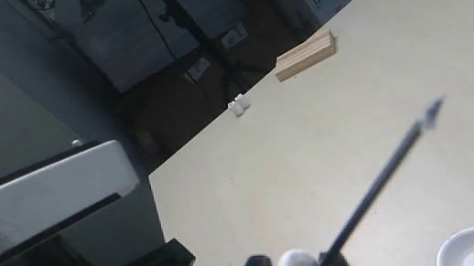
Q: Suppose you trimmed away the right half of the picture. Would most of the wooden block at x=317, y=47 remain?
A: no
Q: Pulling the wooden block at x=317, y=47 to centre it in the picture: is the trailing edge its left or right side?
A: right
